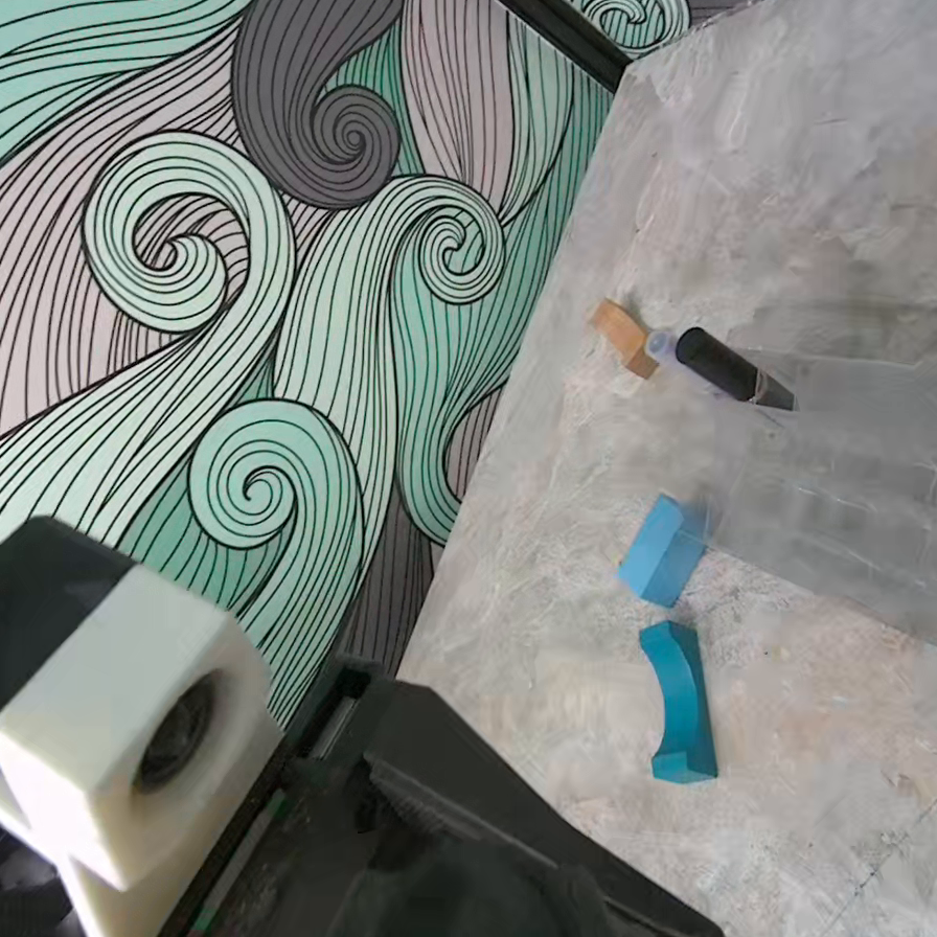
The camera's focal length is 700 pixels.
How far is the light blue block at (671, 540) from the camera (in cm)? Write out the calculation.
Real size ≈ 5.7 cm
Edge pixels: (641, 597), (688, 510)
Size in the image = √((688 − 641)² + (597 − 510)²) = 99 px
Depth = focal length × real size ÷ size in the image = 700 × 5.7 ÷ 99 = 40.3 cm
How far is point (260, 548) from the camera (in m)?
0.639
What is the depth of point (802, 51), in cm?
47.5
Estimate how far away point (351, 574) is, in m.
0.688
